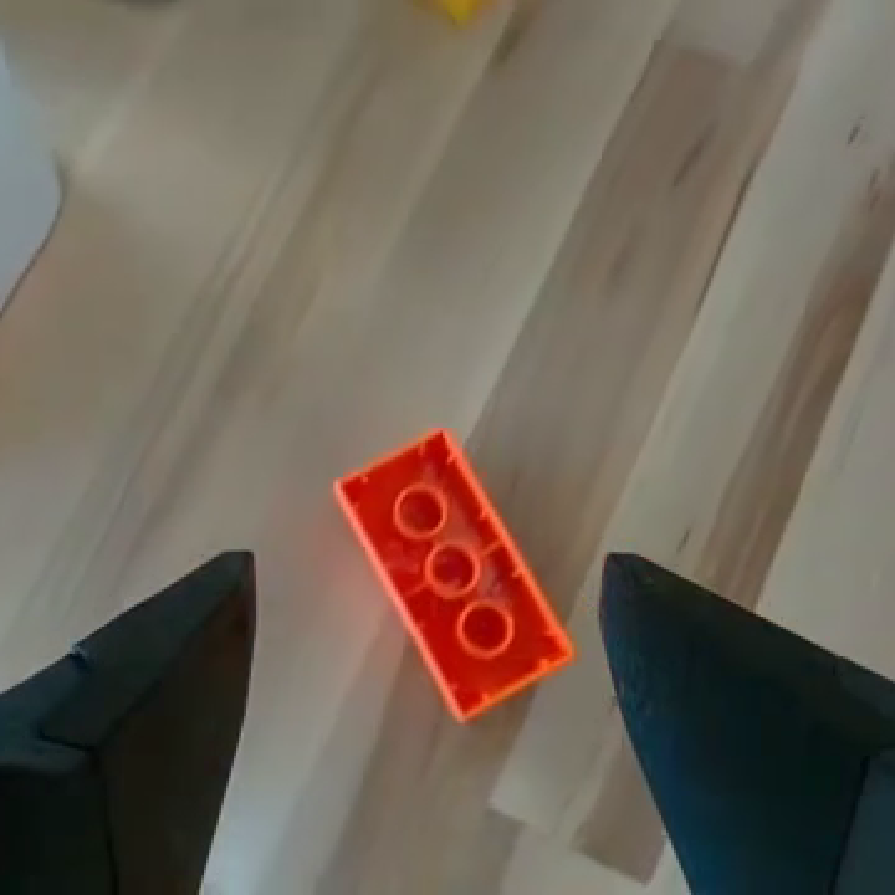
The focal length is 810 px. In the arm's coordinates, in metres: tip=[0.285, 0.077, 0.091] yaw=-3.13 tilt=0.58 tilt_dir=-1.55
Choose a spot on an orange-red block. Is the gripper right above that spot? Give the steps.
Orange-red block: pixel (453, 573)
Where the gripper would land: (417, 616)
Error right in the picture: about 0.009 m
Error up in the picture: about 0.010 m
Picture right, in the arm's axes = (cos(yaw), sin(yaw)) = (cos(-3.13), sin(-3.13)) = (-1.000, -0.012)
Picture up, in the arm's axes = (-sin(yaw), cos(yaw)) = (0.012, -1.000)
Move = error right * picture right + error up * picture up = 0.009 * (-1.000, -0.012) + 0.010 * (0.012, -1.000) = (-0.009, -0.010) m
Goal = tip + move = (0.285, 0.077) + (-0.009, -0.010) = (0.276, 0.067) m
Distance to move = sqrt((-0.009)^2 + (-0.010)^2) = 0.013 m
Lined up (within 0.02 m)? 0.013 < 0.02, so yes
